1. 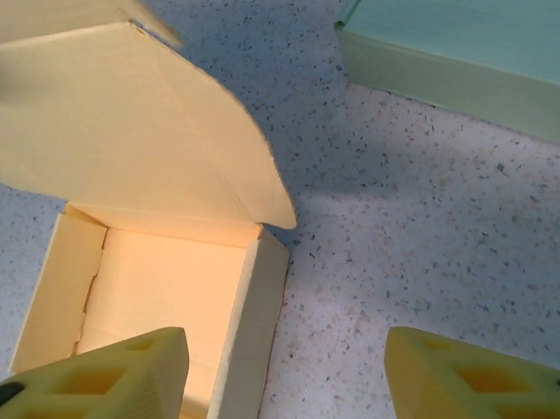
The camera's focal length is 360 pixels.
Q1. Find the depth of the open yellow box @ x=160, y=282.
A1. Approx. 23.1cm.

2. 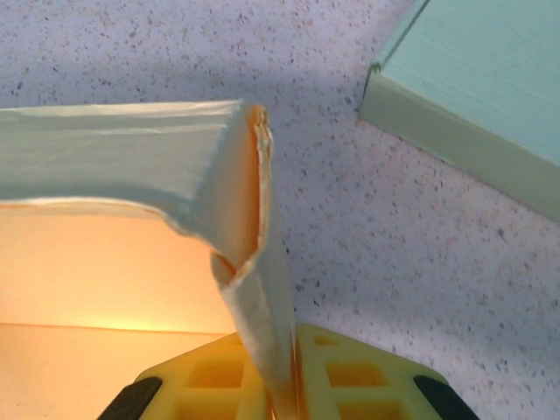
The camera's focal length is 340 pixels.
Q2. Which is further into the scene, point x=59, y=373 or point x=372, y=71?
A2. Point x=372, y=71.

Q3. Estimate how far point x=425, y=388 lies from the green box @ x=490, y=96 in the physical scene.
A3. Approx. 14.4cm.

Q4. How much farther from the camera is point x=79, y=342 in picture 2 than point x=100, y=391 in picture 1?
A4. 6.4cm.

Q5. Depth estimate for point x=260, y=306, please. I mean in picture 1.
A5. Approx. 17.7cm.

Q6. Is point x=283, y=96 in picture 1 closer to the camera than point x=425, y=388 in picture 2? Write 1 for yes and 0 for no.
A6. 0

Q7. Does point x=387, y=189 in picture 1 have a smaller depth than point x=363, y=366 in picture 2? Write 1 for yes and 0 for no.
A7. 0

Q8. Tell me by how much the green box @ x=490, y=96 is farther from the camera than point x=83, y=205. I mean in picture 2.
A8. Approx. 9.9cm.

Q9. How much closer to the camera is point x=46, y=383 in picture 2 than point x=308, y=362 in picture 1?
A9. 5.1cm.

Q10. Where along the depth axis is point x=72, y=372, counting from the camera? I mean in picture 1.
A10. Approx. 6.9cm.

